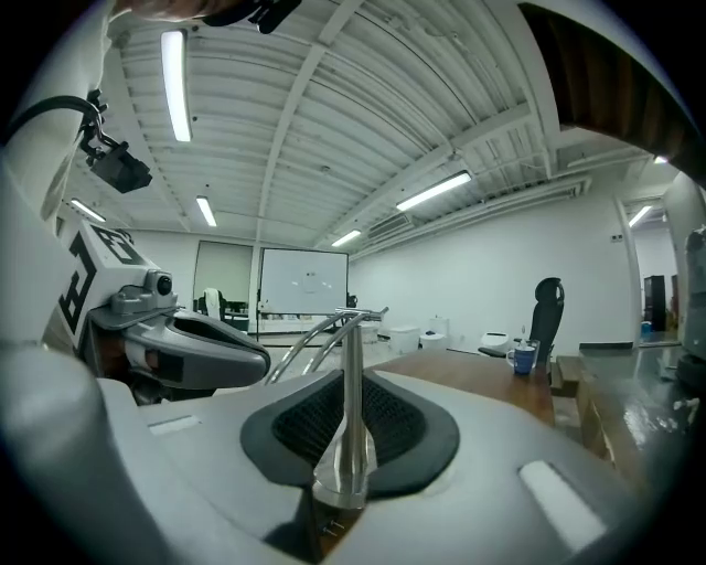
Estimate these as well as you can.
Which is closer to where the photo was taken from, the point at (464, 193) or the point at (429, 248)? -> point at (464, 193)
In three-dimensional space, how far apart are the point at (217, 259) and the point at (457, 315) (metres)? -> 5.60
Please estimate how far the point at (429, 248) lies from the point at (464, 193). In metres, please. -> 1.33
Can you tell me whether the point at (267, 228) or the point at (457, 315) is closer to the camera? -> point at (457, 315)
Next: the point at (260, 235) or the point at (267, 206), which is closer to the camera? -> point at (267, 206)
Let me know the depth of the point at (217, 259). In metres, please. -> 3.60
